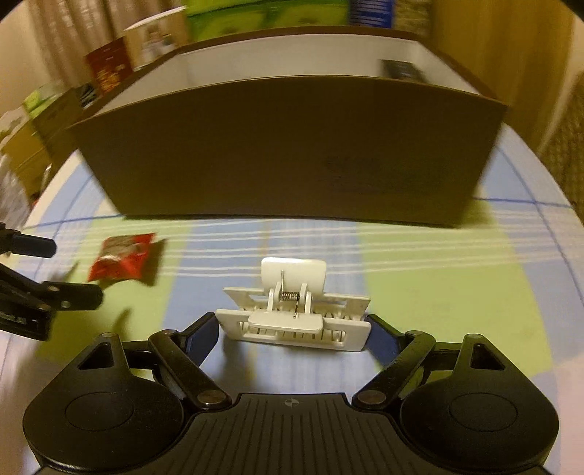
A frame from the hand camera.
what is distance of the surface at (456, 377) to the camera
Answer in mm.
58 mm

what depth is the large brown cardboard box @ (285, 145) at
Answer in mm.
165 mm

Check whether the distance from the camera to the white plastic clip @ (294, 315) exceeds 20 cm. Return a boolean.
False

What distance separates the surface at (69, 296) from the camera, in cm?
13.0 cm

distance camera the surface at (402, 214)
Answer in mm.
201 mm

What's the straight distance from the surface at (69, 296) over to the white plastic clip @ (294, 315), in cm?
14.3 cm

